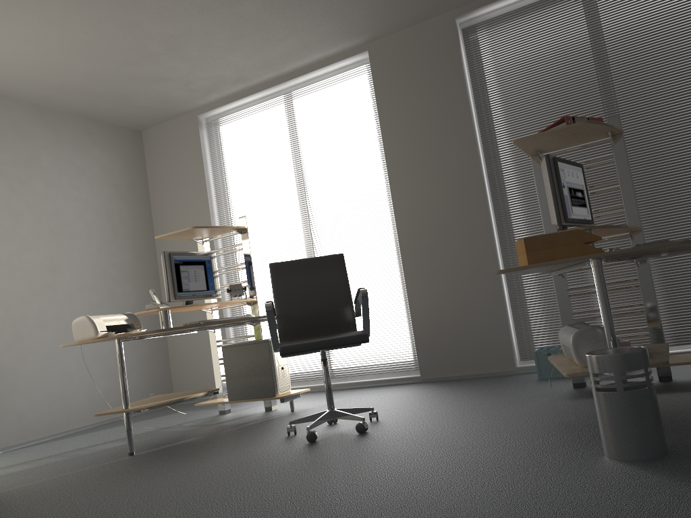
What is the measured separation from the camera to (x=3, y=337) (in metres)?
4.84

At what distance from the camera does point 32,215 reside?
525cm

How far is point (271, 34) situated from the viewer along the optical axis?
4872 millimetres

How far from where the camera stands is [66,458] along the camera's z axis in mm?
3886

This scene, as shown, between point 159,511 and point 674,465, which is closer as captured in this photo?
point 674,465

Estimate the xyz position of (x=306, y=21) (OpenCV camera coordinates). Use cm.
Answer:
(-31, -188, 474)

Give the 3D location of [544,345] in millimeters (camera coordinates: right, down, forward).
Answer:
(1535, 668, 4607)

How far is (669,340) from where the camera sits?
13.8 ft

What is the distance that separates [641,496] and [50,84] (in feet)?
17.4

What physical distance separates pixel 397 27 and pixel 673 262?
2863 millimetres

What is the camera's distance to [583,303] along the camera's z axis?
4487 millimetres

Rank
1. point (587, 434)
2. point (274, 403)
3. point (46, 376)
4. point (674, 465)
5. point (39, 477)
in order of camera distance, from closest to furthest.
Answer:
point (674, 465), point (587, 434), point (39, 477), point (274, 403), point (46, 376)

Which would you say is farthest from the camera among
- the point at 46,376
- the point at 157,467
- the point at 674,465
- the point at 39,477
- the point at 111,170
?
the point at 111,170

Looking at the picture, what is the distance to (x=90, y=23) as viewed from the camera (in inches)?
170

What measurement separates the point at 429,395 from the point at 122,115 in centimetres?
418

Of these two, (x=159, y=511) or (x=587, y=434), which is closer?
(x=159, y=511)

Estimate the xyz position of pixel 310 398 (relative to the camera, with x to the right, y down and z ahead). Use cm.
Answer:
(-29, 118, 505)

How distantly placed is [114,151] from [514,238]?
162 inches

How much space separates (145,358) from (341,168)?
109 inches

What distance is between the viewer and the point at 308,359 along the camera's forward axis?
18.9ft

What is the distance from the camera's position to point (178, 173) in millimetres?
6328

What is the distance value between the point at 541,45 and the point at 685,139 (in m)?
1.28

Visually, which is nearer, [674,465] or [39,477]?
[674,465]
